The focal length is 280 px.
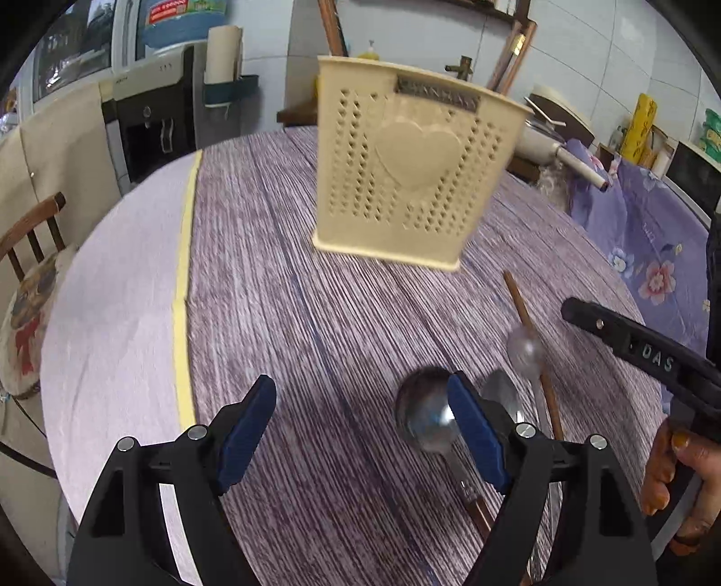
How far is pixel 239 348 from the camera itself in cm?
16.0

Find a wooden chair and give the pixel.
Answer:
[31, 235]

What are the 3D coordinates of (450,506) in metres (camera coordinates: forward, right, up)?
(0.113, 0.048, -0.110)

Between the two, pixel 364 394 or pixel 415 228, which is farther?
pixel 415 228

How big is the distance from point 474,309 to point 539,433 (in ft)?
0.502

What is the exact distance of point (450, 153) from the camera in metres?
0.156

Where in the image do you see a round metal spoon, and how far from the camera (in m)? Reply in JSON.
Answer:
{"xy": [421, 419], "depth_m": 0.130}

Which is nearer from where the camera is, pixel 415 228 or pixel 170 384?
pixel 170 384

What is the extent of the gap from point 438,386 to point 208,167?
40.4 centimetres

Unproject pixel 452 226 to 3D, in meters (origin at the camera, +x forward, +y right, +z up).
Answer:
(0.204, 0.072, 0.060)

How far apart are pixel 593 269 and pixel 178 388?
1.627 ft

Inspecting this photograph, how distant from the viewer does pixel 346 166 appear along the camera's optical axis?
0.562 feet

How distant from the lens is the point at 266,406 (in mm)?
99

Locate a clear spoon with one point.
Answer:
(525,351)

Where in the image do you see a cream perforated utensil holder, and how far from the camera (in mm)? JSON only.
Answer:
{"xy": [406, 180], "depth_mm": 175}

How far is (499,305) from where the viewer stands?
0.218 meters

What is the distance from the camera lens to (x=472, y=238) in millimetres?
278

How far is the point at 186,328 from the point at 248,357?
5.3cm

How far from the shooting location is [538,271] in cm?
26.4

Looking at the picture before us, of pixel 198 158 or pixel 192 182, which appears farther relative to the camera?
pixel 198 158

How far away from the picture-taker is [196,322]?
166 millimetres
